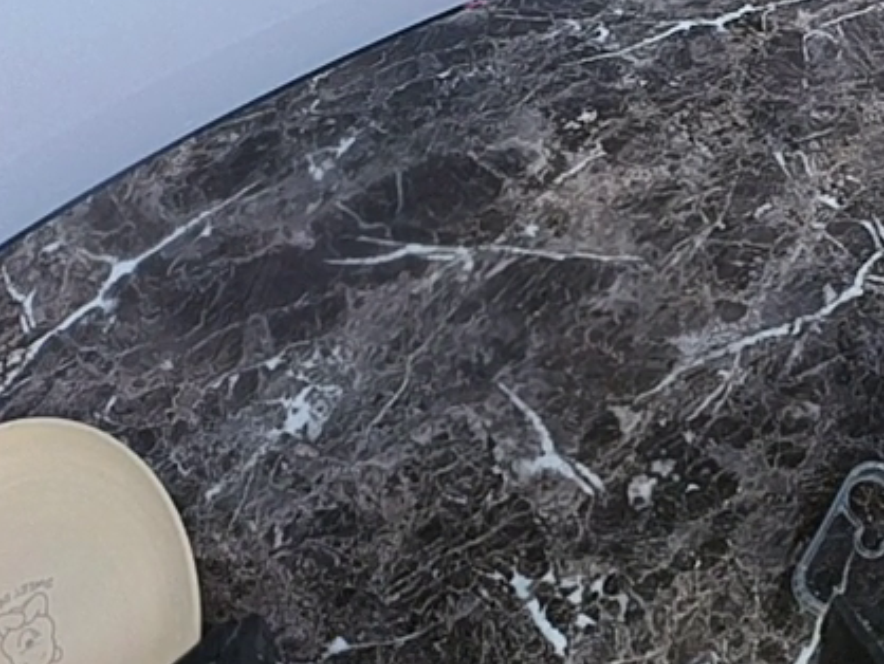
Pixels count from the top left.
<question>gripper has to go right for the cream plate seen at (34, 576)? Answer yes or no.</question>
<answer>no</answer>
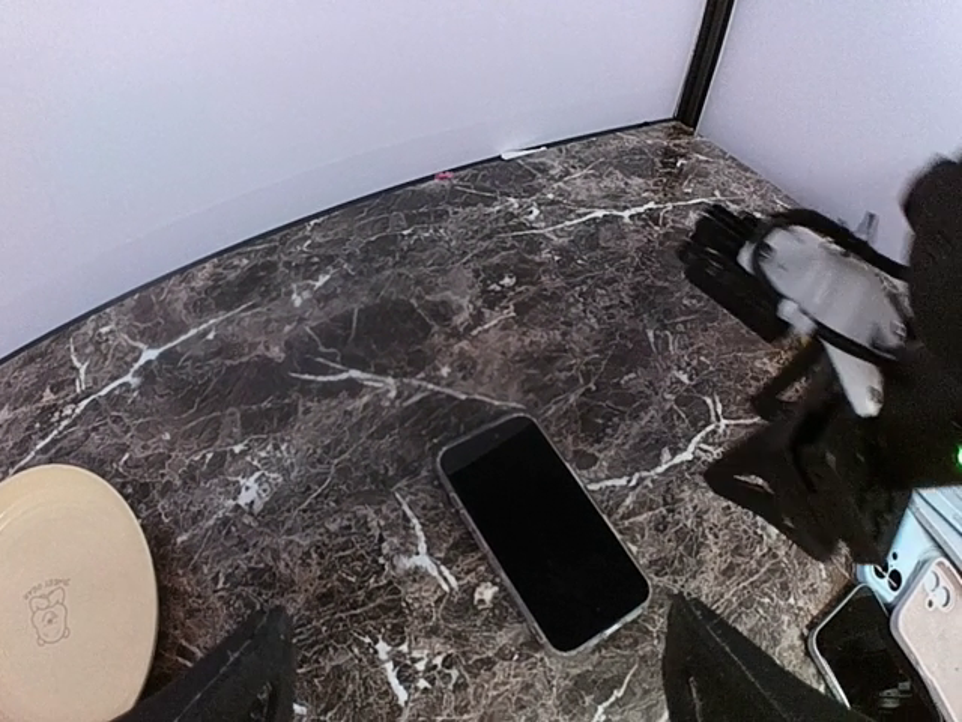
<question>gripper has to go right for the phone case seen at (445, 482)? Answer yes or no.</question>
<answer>no</answer>
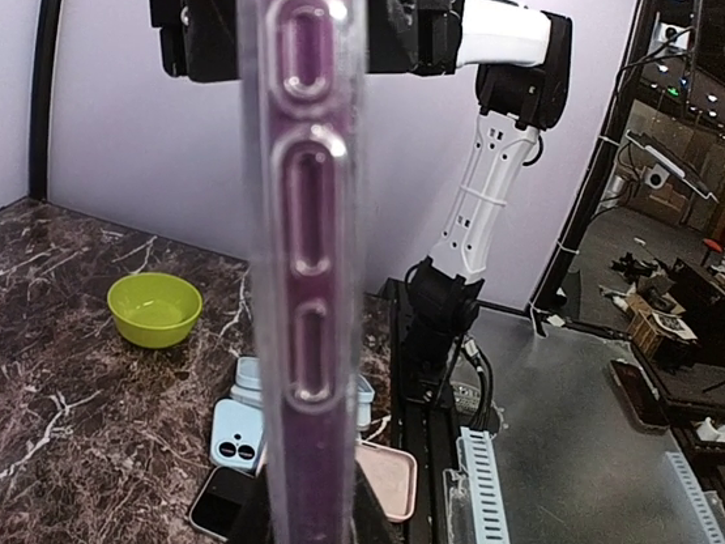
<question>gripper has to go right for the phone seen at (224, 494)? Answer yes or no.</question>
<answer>no</answer>
